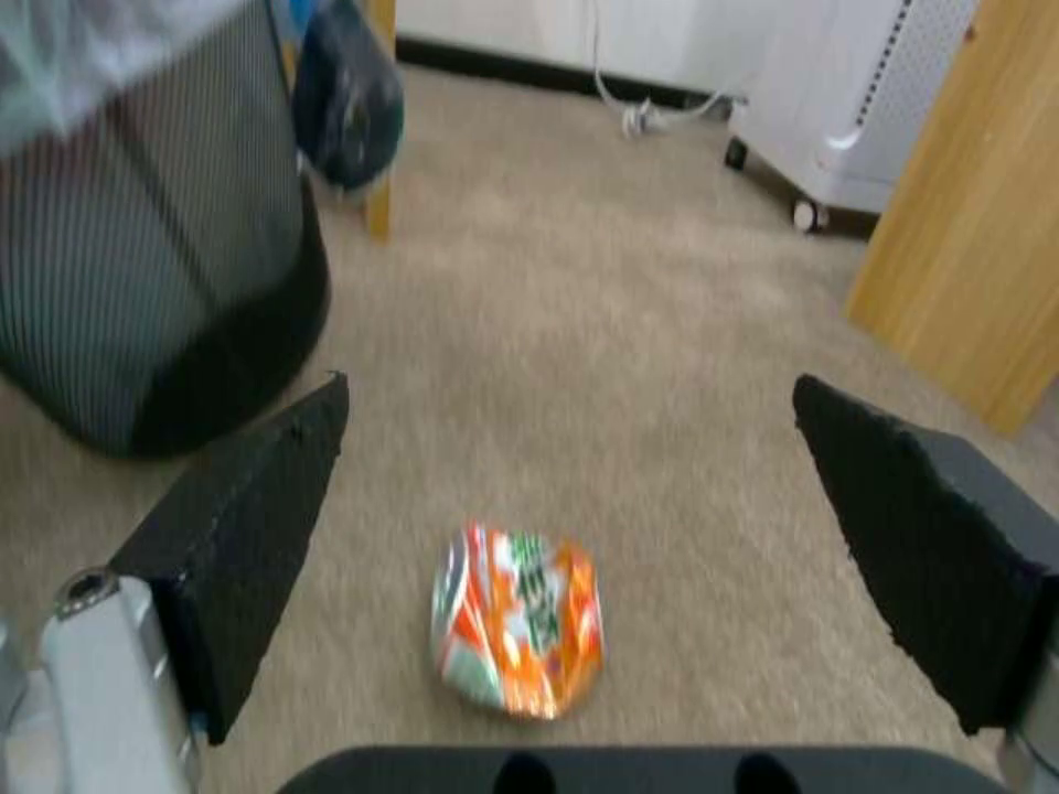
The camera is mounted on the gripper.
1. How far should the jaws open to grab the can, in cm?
It's about 10.3 cm across.
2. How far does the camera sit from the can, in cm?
Around 32.0 cm.
